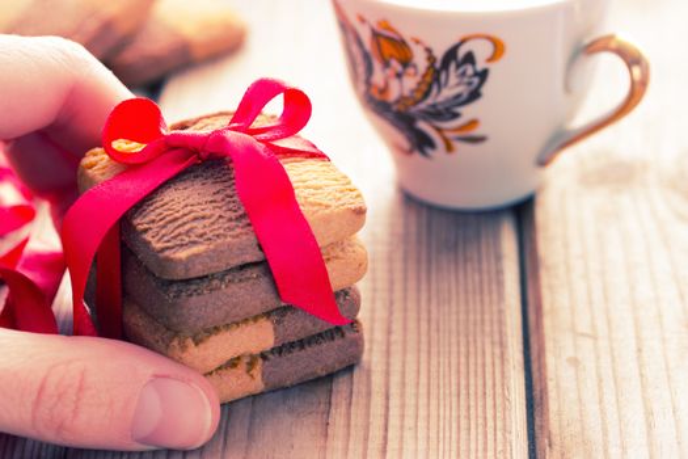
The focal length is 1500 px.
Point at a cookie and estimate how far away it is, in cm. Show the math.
Position in the image: (218, 214)
Edge pixels: (81, 190), (364, 206)
Size in pixels = sqrt((364 - 81)^2 + (206 - 190)^2) = 283 px
Real size: about 5.5 cm
Distance from the camera = focal length * real size / size in pixels = 1500 * 5.5 / 283 = 29.2 cm
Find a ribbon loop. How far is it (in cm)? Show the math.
Position in the image: (258, 104)
Edge pixels: (232, 117), (311, 106)
Size in pixels = sqrt((311 - 232)^2 + (117 - 106)^2) = 80 px
Real size: about 1.7 cm
Distance from the camera = focal length * real size / size in pixels = 1500 * 1.7 / 80 = 31.9 cm
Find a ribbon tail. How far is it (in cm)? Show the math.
Position in the image: (282, 230)
Edge pixels: (237, 135), (330, 323)
Size in pixels = sqrt((330 - 237)^2 + (323 - 135)^2) = 210 px
Real size: about 4.0 cm
Distance from the camera = focal length * real size / size in pixels = 1500 * 4.0 / 210 = 28.6 cm
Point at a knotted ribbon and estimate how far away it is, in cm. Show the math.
Position in the image: (182, 155)
Edge pixels: (64, 226), (326, 158)
Size in pixels = sqrt((326 - 64)^2 + (226 - 158)^2) = 271 px
Real size: about 5.4 cm
Distance from the camera = focal length * real size / size in pixels = 1500 * 5.4 / 271 = 29.9 cm
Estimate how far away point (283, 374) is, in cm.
31.0
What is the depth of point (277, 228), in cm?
28.7
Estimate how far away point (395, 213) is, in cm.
37.4
